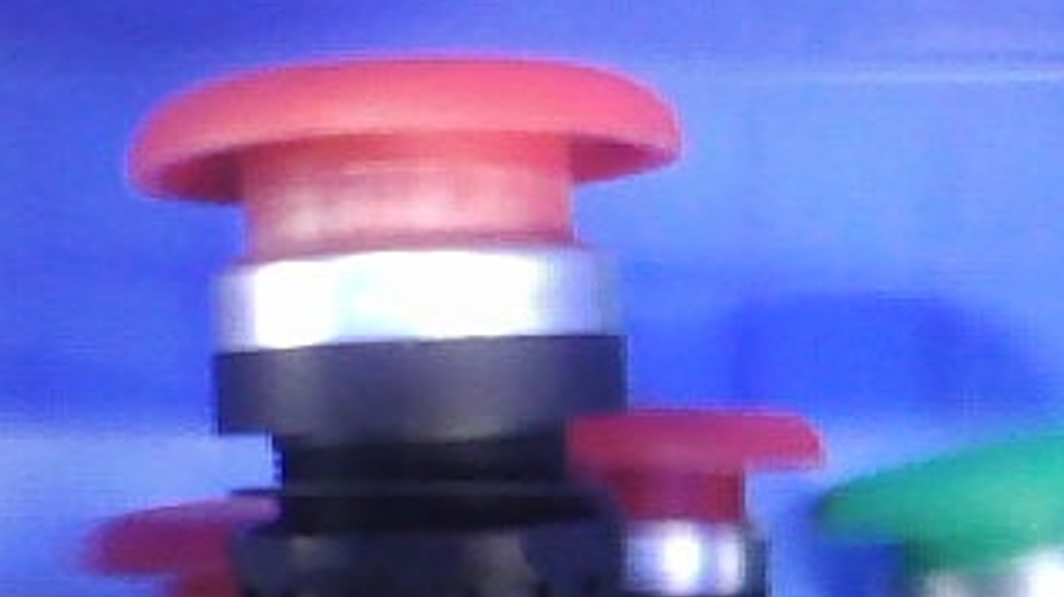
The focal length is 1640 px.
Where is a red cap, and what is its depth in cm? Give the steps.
Location: (401, 149)
Endpoints: (129, 170), (678, 137)
Span in pixels = √((678 − 129)² + (170 − 137)²) = 550 px
Physical span ≈ 3.8 cm
Depth = focal length × physical span ÷ span in pixels = 1640 × 3.8 ÷ 550 = 11.3 cm
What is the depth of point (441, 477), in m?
0.111
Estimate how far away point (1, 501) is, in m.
0.220
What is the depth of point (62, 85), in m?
0.207
